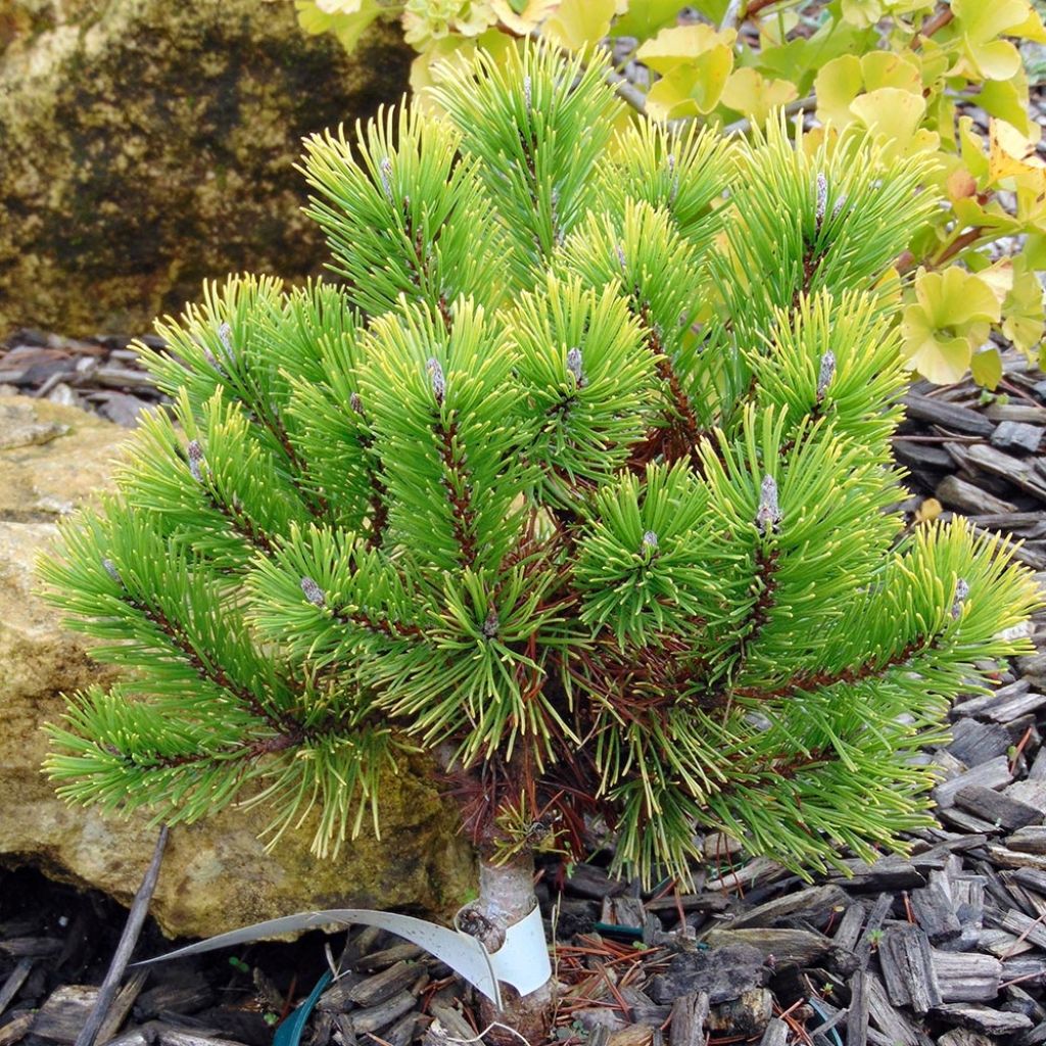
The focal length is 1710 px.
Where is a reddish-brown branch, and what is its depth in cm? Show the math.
Pixel: (827, 677)
Edges: (735, 696), (917, 652)
Span in the image = sqrt((917 - 735)^2 + (696 - 652)^2) = 187 px
Physical span: about 7.2 cm
Depth = focal length * physical span / span in the image = 1710 * 7.2 / 187 = 65.8 cm
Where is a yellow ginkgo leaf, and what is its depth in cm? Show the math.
Pixel: (947, 322)
Edges: (928, 379), (965, 271)
Span in the image = sqrt((965 - 928)^2 + (379 - 271)^2) = 114 px
Physical span: about 5.8 cm
Depth = focal length * physical span / span in the image = 1710 * 5.8 / 114 = 87.0 cm
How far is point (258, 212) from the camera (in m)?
1.287
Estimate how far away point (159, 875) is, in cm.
80.9
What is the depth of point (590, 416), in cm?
60.1
